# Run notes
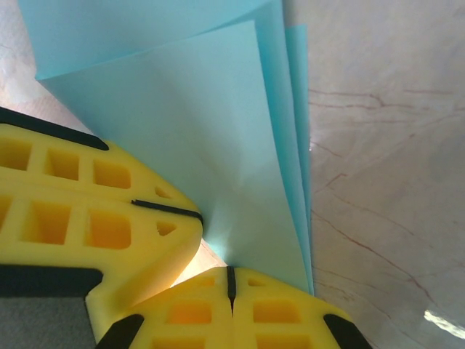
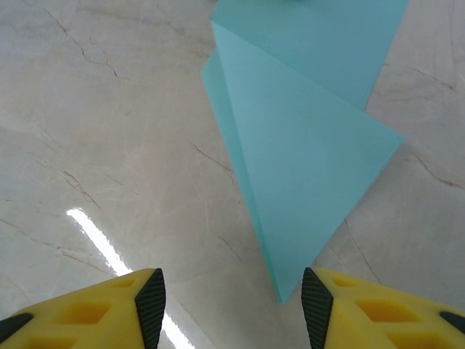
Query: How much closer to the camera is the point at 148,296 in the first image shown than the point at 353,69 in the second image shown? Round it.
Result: 9 cm
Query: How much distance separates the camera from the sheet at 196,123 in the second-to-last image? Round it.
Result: 7 cm
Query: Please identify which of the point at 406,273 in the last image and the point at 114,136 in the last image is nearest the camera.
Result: The point at 406,273 in the last image
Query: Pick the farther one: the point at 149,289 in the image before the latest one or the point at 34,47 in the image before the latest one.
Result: The point at 34,47 in the image before the latest one
